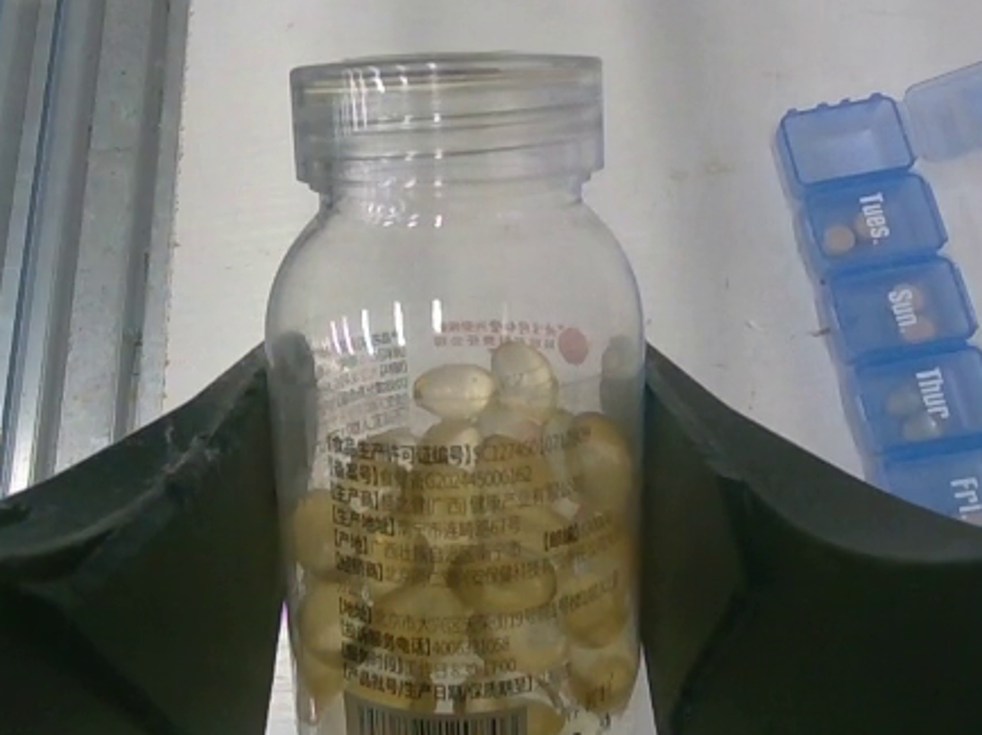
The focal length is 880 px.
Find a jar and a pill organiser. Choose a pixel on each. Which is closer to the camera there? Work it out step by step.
Jar: at (455, 324), depth ≈ 10.1 cm
Pill organiser: at (924, 394), depth ≈ 25.8 cm
Comparison: 10.1 < 25.8
Closer to the camera: jar
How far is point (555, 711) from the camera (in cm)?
10.7
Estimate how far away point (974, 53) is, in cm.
31.1
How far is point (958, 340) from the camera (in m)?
0.26
